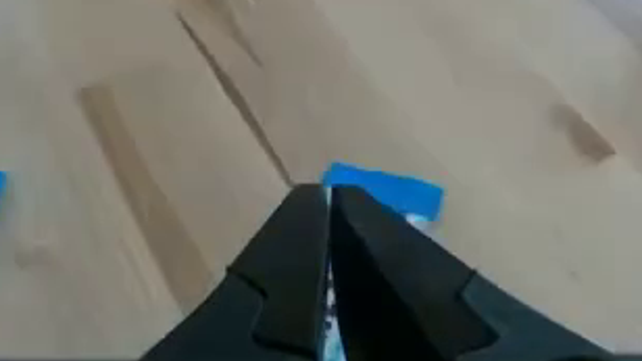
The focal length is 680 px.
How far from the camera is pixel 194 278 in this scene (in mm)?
190

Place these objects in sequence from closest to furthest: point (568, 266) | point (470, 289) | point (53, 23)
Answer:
1. point (470, 289)
2. point (568, 266)
3. point (53, 23)

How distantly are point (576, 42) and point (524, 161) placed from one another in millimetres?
50

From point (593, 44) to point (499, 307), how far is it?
175 mm

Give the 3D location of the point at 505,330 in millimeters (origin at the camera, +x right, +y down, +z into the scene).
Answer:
(17, 14, 67)

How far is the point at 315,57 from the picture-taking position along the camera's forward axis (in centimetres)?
22.4

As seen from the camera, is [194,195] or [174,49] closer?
[194,195]

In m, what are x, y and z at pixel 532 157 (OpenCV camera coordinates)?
(0.062, -0.007, 0.204)

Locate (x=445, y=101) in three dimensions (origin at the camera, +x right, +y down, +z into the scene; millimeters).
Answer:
(38, -25, 214)

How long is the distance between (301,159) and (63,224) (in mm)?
73

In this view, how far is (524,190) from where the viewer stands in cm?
19.9

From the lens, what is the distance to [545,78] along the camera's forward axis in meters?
0.217

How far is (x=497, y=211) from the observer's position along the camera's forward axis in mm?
196

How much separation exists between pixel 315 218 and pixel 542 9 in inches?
6.63

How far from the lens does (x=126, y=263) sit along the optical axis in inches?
7.60

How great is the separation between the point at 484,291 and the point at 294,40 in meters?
0.166

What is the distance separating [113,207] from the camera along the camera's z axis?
0.660ft

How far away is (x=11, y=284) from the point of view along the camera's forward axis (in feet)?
0.626

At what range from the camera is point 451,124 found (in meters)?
0.211

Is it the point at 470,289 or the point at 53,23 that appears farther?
the point at 53,23

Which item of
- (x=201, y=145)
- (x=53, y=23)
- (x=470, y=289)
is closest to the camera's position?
(x=470, y=289)

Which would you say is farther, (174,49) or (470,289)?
(174,49)

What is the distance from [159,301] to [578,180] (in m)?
0.123
